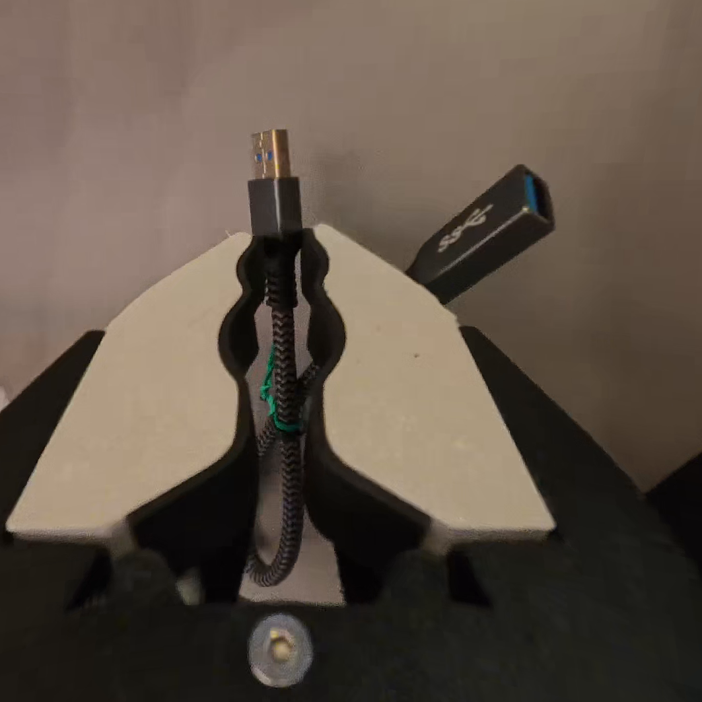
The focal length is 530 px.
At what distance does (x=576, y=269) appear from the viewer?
17.8 cm

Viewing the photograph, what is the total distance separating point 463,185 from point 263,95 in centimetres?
7.2

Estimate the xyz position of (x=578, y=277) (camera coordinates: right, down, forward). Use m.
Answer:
(0.071, -0.025, 0.178)

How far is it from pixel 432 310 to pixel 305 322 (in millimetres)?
83

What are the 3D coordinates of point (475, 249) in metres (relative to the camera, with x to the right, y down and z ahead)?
(0.023, -0.020, 0.104)

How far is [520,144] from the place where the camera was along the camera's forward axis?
169mm

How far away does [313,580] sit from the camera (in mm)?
197

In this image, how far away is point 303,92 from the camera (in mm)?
165

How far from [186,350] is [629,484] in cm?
6.5

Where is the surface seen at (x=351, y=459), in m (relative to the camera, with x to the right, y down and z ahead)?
(-0.001, 0.014, 0.074)

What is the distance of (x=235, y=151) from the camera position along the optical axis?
0.169 metres

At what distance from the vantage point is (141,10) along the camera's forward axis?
15.8cm

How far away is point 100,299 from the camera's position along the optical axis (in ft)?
0.584

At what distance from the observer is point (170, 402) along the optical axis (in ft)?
0.255

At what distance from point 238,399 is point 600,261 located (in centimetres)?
14.1

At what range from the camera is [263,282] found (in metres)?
0.118
